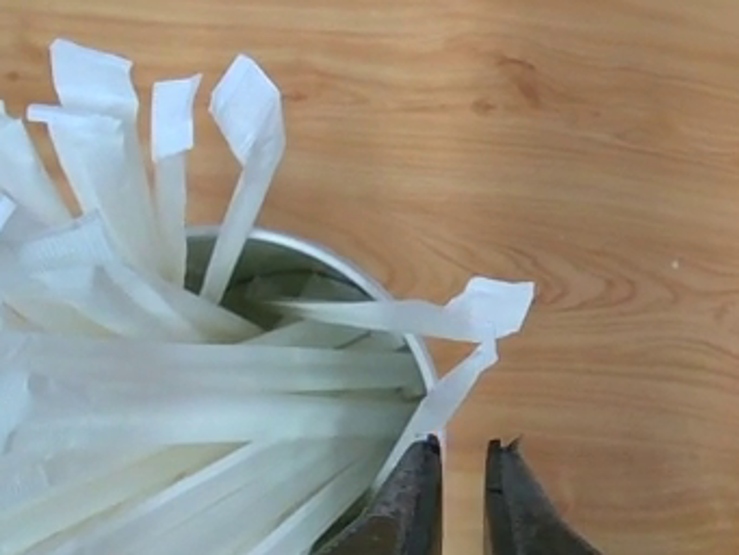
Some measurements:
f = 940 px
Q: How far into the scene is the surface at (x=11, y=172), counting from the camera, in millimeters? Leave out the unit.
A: 180
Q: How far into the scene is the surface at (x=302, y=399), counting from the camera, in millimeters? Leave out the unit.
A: 245
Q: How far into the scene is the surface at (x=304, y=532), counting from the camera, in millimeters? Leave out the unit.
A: 234
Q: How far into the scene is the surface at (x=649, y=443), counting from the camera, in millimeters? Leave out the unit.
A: 376
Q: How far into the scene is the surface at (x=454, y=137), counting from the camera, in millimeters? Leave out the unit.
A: 388
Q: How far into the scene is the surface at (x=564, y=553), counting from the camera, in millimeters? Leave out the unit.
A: 95
